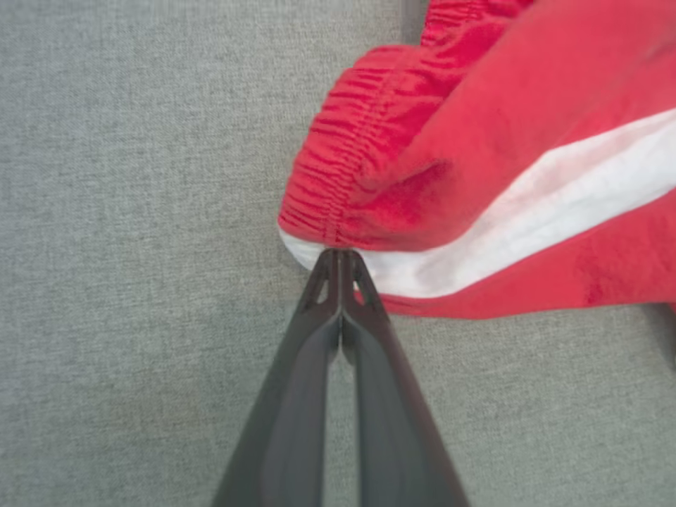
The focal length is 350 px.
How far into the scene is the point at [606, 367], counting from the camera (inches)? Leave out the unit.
6
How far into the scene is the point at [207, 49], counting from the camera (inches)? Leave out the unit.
5
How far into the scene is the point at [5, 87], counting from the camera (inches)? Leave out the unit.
5
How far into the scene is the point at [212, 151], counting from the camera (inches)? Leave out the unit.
5
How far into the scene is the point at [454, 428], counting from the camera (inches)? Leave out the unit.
5
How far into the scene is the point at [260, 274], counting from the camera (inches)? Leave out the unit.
5
